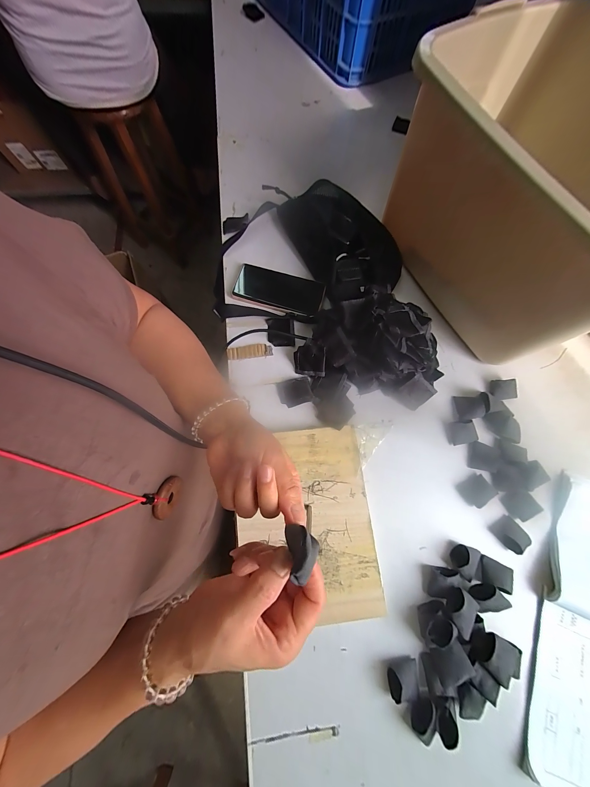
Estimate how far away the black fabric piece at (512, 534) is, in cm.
37.5
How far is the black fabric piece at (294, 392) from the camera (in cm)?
42.2
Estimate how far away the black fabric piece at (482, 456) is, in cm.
40.3
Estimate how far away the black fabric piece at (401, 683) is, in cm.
32.2
